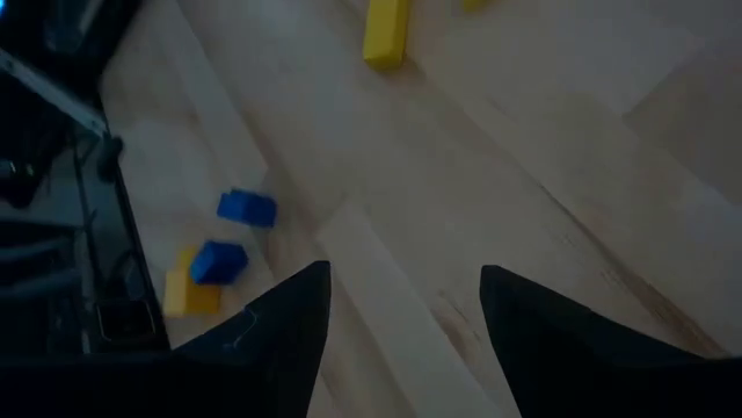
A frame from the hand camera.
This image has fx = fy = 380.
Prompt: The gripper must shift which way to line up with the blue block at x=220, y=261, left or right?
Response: left

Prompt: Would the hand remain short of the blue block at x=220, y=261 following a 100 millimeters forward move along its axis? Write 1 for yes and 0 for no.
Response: 1

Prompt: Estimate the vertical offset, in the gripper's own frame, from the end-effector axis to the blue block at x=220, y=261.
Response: 84 millimeters down

